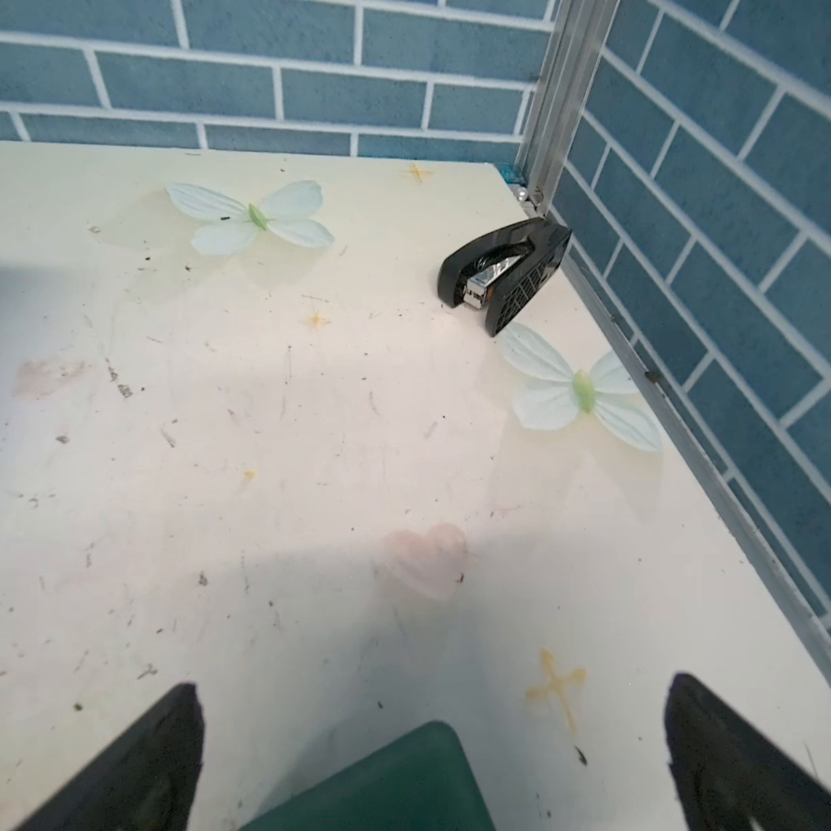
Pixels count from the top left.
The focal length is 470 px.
### Find the gripper displacement, left-right and up-down in the camera view, that aligns it with the black stapler near (503,275).
2.2 in to the right, 1.3 in up

### How far should the end effector advance along its axis to be level with the black stapler near (503,275)?
9.6 in

